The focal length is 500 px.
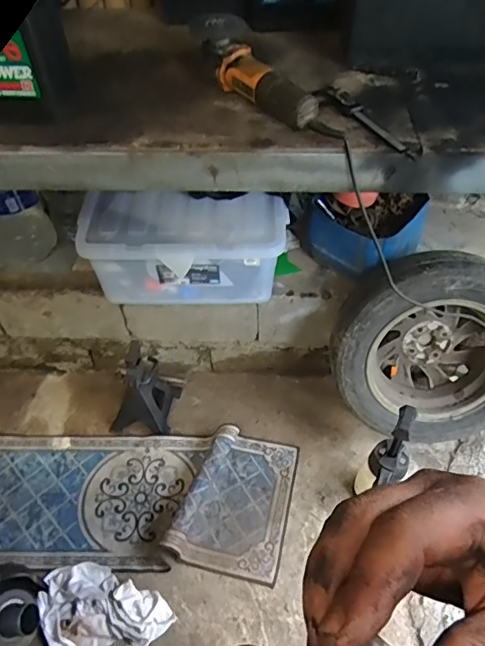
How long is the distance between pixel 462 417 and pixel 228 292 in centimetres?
75.3

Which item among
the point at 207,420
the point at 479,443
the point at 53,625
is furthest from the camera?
the point at 207,420

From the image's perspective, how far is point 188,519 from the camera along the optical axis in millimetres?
1306

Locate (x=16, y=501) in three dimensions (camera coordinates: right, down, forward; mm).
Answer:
(-660, 522, 1463)

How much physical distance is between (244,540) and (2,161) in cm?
108.4

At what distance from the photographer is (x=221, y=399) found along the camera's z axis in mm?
1687

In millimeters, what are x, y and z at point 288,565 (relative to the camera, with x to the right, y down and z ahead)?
(121, 633, 1304)

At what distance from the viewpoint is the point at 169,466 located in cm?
151.5

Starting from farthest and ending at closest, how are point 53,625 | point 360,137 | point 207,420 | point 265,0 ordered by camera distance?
point 207,420 > point 53,625 > point 265,0 > point 360,137

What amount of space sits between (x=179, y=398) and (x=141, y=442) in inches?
7.62

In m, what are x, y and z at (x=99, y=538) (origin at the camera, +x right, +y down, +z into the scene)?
(-0.392, 0.593, 1.374)

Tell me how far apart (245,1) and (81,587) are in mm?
1434

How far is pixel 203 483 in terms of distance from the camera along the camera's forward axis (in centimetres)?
137.9

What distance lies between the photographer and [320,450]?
1548mm

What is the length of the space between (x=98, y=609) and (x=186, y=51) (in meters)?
1.32

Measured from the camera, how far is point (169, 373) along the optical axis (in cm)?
172.0

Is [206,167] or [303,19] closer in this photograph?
[206,167]

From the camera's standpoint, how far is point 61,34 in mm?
858

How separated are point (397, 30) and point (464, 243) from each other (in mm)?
834

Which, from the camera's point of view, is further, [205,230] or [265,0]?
[205,230]

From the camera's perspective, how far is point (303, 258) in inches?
60.85

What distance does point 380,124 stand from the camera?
2.735 ft

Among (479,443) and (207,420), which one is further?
(207,420)
